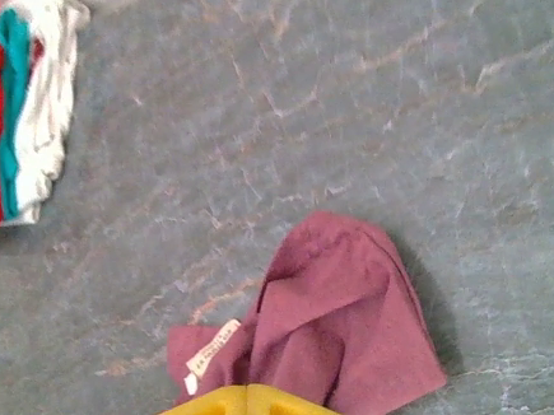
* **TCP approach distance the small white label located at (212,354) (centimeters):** 15.4
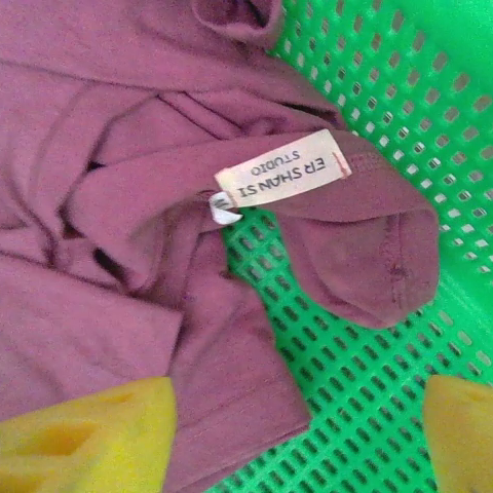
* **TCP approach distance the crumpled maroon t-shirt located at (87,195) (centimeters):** 5.9
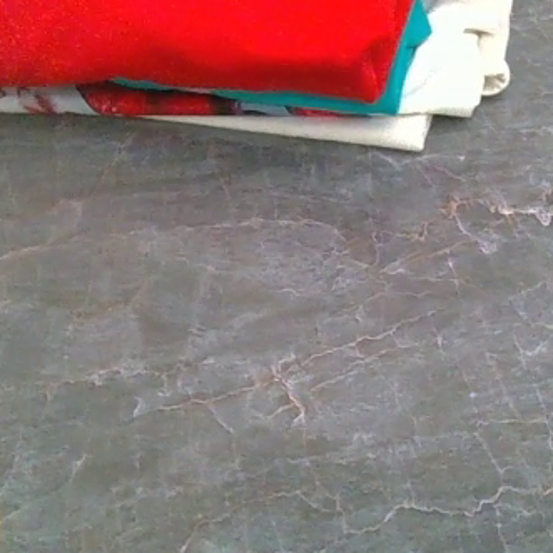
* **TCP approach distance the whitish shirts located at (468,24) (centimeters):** 22.6
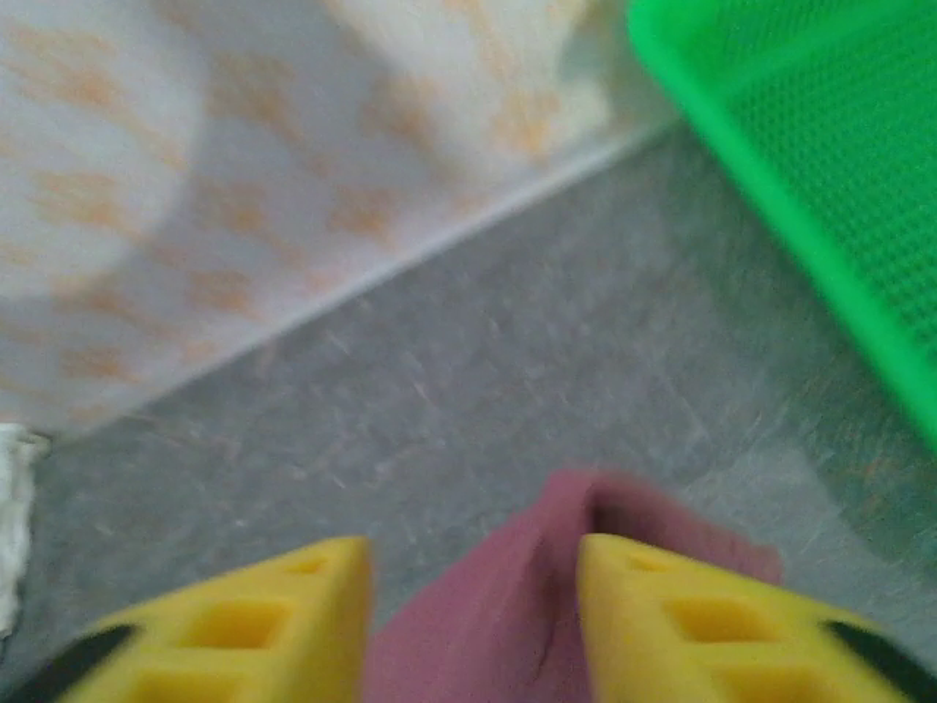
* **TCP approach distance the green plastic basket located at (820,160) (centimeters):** 30.1
